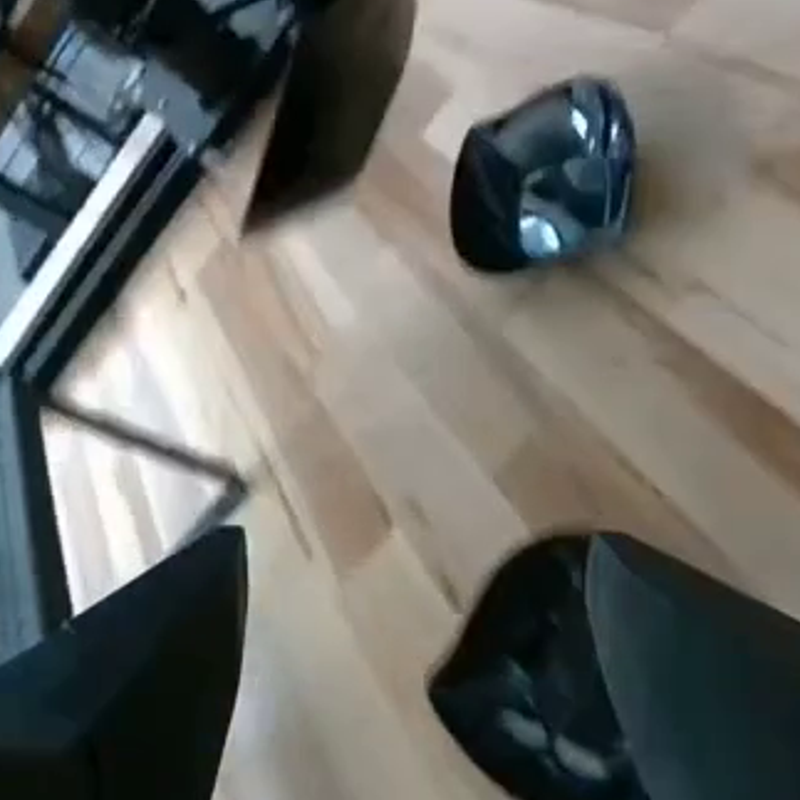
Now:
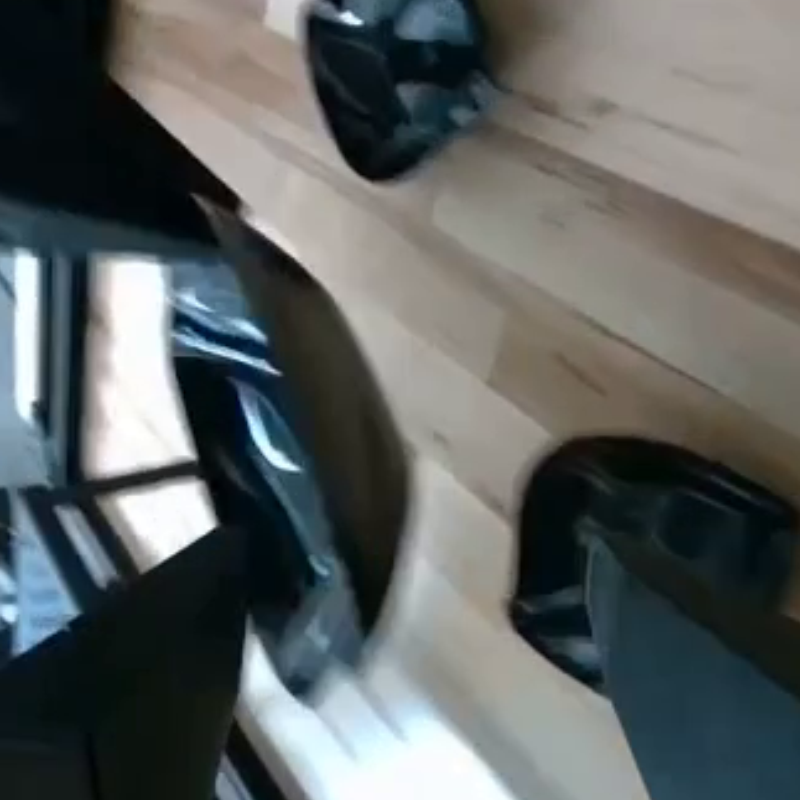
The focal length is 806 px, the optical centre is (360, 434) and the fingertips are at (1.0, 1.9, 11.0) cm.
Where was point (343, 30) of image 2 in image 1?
[502, 151]
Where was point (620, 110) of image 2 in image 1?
[712, 294]
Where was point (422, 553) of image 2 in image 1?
[347, 618]
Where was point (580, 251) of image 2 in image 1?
[631, 393]
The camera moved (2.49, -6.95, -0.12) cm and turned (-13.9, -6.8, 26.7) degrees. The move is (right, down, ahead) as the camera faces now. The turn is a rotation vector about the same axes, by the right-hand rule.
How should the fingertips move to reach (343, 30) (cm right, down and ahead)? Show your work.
In image 1: (502, 151)
Lens distortion: small
With the camera's turn undone = (502, 151) rotated by (13.9, 6.8, -26.7) degrees = (410, -161)
Disparity in y = -161 - 30 = -191 px
Pixels from centre = -161 - 434 = -595 px
Depth = (focal length * move down - pixels from centre * move ahead) / disparity = (806 * (-6.95) - (-595) * (-0.12)) / (-191) = (-5601.7 - 71.4) / (-191) = -5673.1 / (-191) = 29.7 cm
Right of the camera = (x - centre x) * depth / focal length = (343 - 360) * 29.7 / 806 = -0.6 cm
Down from the camera = (y - centre y) * depth / focal length = (30 - 434) * 29.7 / 806 = -14.9 cm
From the fingertips = (right, down, depth) - fingertips = (-0.6, -14.9, 29.7) - (1.0, 1.9, 11.0) = (-1.6, -16.8, 18.7) cm
Is that point where the fingertips would close? no
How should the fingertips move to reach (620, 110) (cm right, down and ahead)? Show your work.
In image 1: (712, 294)
Lens distortion: small
With the camera's turn undone = (712, 294) rotated by (13.9, 6.8, -26.7) degrees = (705, -128)
Disparity in y = -128 - 110 = -238 px
Pixels from centre = -128 - 434 = -562 px
Depth = (focal length * move down - pixels from centre * move ahead) / disparity = (806 * (-6.95) - (-562) * (-0.12)) / (-238) = (-5601.7 - 67.44) / (-238) = -5669.14 / (-238) = 23.8 cm
Right of the camera = (x - centre x) * depth / focal length = (620 - 360) * 23.8 / 806 = 7.7 cm
Down from the camera = (y - centre y) * depth / focal length = (110 - 434) * 23.8 / 806 = -9.6 cm
From the fingertips = (right, down, depth) - fingertips = (7.7, -9.6, 23.8) - (1.0, 1.9, 11.0) = (6.7, -11.5, 12.8) cm
Is that point where the fingertips would close? no
